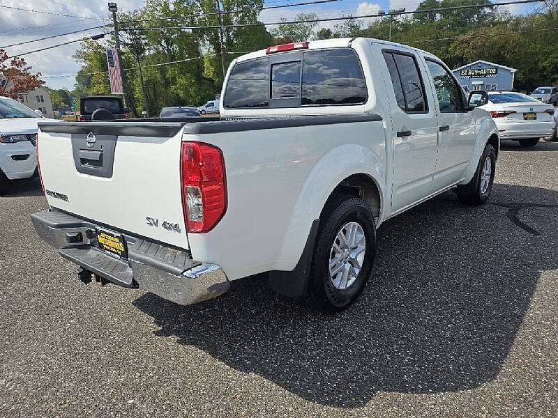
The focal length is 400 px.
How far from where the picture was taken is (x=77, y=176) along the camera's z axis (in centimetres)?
272

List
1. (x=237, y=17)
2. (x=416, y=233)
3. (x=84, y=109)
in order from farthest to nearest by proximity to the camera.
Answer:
(x=237, y=17), (x=84, y=109), (x=416, y=233)

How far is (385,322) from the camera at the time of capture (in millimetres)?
2879

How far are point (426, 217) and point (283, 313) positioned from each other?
10.2 ft

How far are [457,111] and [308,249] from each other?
3121mm

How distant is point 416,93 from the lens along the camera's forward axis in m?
3.86

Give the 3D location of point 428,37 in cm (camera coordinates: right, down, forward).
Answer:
(2322, -2657, 6162)

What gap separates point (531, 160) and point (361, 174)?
8.44m

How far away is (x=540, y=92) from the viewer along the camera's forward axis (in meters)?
35.0

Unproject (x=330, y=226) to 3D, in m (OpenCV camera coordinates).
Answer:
(0.35, 0.12, 2.71)

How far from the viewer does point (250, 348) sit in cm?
264

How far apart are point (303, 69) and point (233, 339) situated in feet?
8.13

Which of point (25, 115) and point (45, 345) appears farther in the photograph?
point (25, 115)

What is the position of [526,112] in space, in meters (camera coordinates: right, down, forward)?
(6.45, -2.51, 10.34)

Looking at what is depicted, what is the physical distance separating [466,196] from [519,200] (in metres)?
1.09

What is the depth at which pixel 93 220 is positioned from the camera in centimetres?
272

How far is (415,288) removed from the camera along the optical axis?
11.1 feet

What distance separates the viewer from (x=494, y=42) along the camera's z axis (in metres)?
52.7

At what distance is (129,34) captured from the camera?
45656 mm

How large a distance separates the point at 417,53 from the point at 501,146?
978 cm

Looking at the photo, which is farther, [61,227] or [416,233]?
[416,233]

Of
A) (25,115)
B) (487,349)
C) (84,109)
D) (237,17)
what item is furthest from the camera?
(237,17)

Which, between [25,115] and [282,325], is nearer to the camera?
[282,325]
